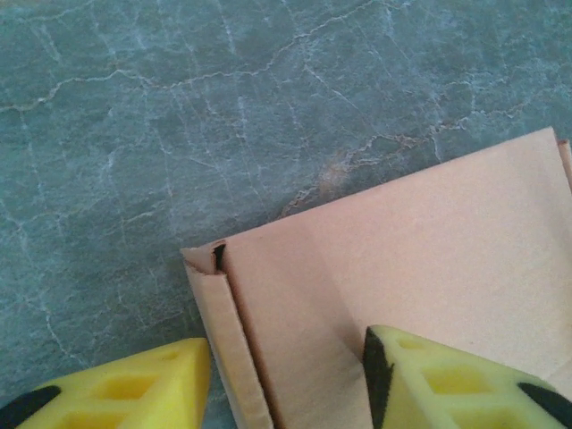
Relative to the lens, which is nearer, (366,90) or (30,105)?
(30,105)

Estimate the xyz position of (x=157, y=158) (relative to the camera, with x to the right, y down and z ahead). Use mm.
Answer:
(-41, -19, 115)

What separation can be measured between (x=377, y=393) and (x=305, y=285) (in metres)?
0.030

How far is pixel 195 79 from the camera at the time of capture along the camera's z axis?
0.122 meters

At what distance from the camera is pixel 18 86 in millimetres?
101

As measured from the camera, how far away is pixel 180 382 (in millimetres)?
70

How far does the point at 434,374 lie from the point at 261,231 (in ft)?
0.157

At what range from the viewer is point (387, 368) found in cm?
7.4

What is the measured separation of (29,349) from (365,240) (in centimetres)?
10.0

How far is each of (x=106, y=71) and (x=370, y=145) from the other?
103mm

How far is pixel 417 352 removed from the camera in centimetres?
7.1

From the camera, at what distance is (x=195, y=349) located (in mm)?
82

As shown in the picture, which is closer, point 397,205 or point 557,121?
point 397,205

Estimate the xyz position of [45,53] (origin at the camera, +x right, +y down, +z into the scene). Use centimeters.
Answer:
(-7.0, -4.8, 10.4)

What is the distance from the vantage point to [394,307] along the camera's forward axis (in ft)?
0.335

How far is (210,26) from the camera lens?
125mm

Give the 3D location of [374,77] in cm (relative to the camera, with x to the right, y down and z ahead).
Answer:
(4.1, -6.1, 15.4)

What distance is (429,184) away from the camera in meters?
0.109

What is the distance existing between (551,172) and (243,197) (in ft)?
0.388

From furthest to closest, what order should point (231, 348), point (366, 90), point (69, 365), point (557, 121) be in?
point (557, 121)
point (366, 90)
point (69, 365)
point (231, 348)

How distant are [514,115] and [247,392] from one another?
0.201 m

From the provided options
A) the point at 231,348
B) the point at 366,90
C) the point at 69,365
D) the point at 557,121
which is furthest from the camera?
the point at 557,121

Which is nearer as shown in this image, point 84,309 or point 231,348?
point 231,348
